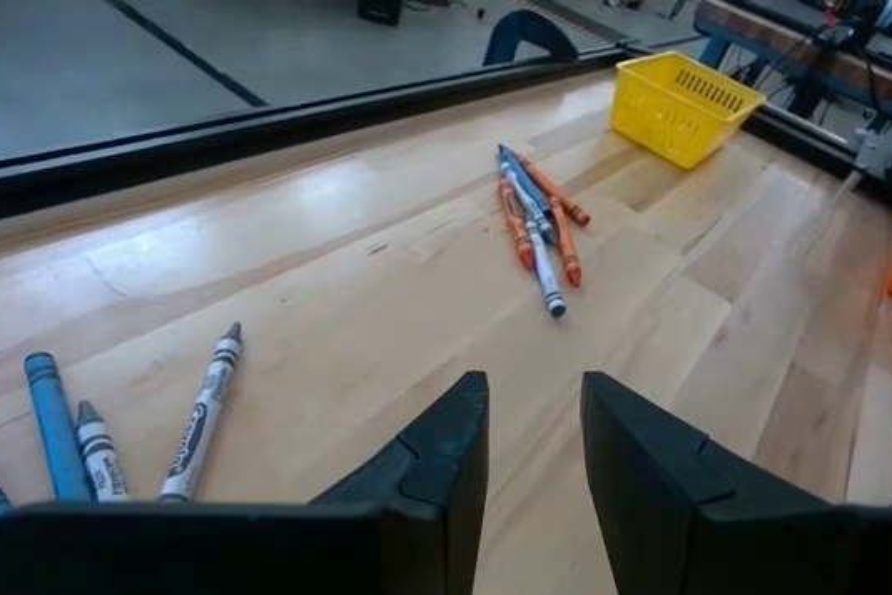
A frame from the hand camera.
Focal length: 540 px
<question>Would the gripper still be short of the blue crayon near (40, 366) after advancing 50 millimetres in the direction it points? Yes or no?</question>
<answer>Yes.</answer>
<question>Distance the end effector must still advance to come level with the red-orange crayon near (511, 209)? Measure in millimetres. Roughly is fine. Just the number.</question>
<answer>259</answer>
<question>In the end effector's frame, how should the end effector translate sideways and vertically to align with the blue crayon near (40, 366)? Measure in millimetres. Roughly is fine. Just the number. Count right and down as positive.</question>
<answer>-166, 28</answer>
